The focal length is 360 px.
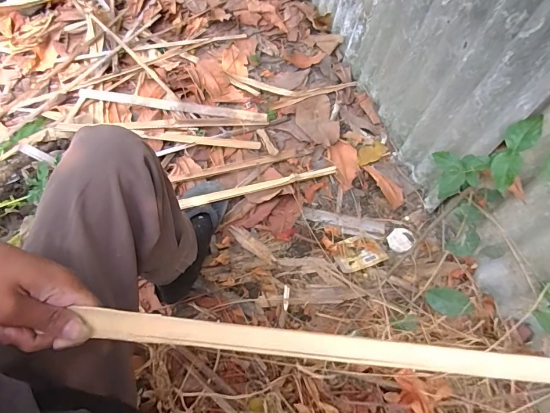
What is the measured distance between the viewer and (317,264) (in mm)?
844

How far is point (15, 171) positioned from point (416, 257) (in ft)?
3.218

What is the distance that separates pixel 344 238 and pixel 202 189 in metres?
0.355

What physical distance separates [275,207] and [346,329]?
30.0 cm

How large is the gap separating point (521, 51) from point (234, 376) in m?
0.745

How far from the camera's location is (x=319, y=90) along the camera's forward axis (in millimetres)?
1101

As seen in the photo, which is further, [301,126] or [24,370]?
[301,126]

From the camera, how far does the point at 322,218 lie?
0.897 m

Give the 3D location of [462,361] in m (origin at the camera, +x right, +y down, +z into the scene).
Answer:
(0.141, 0.117, 0.315)

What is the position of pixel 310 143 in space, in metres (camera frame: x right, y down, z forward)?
(0.091, -0.179, 1.011)

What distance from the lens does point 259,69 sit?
1190mm

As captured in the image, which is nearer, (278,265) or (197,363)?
(197,363)

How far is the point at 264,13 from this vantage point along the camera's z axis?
1.298 m

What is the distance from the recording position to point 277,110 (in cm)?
107.4

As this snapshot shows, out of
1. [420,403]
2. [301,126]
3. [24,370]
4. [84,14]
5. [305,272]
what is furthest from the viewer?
[84,14]

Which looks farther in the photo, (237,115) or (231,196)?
(237,115)

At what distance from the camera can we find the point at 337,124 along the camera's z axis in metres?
1.021

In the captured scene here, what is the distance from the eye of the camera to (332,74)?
1.176 metres

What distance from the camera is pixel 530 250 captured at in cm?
72.3

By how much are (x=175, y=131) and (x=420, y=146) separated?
2.092 ft

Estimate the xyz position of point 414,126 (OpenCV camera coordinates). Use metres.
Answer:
(0.332, -0.199, 0.924)

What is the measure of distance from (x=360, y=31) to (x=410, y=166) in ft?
1.513

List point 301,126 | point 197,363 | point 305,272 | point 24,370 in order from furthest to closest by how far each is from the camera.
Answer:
1. point 301,126
2. point 305,272
3. point 197,363
4. point 24,370
